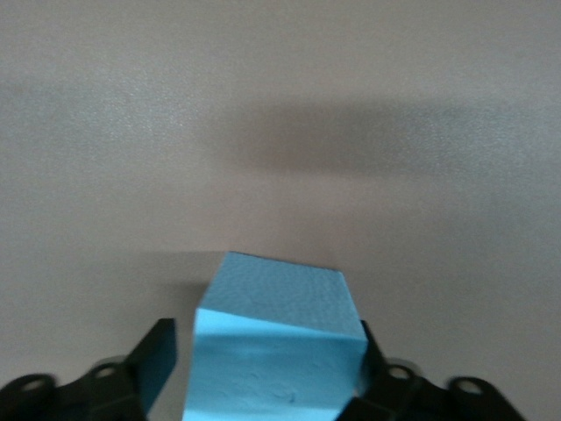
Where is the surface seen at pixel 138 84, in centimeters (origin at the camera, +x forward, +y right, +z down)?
(15.2, -6.5, -5.8)

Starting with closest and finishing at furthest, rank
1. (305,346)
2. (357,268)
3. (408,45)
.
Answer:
1. (305,346)
2. (408,45)
3. (357,268)

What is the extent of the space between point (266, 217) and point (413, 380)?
9.4cm

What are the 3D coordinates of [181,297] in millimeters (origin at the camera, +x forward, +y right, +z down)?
(178, -53, 44)

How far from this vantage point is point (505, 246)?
17.2 centimetres

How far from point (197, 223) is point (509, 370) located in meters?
0.192

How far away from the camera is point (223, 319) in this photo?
116 mm

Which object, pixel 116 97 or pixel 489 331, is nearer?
pixel 116 97

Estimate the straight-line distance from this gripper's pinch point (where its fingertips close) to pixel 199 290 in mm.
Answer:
42

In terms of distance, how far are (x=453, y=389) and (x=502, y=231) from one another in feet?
0.336

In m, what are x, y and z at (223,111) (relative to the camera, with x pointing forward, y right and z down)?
(0.155, -0.027, -0.047)

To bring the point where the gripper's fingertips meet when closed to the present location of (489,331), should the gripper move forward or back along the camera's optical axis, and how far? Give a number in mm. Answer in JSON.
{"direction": "forward", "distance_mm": 20}

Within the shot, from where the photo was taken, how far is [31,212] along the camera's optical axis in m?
0.166

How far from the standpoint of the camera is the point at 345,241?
0.171 metres

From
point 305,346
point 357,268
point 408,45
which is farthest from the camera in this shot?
point 357,268

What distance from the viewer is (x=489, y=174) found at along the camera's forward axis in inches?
6.42

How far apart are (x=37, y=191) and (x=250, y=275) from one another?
11.2cm

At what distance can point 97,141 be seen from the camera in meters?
0.158

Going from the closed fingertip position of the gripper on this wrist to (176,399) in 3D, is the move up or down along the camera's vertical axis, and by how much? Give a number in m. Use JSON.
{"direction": "down", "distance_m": 0.044}

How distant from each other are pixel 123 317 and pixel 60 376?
0.176 ft

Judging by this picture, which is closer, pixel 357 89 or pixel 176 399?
pixel 357 89

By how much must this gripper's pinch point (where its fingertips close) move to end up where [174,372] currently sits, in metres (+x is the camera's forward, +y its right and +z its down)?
(0.025, -0.050, 0.026)

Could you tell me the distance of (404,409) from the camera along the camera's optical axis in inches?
3.54

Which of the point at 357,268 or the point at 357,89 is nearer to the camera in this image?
the point at 357,89

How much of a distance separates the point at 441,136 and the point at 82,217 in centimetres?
17.7

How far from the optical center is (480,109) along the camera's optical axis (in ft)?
0.510

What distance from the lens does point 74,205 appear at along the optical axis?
6.49 inches
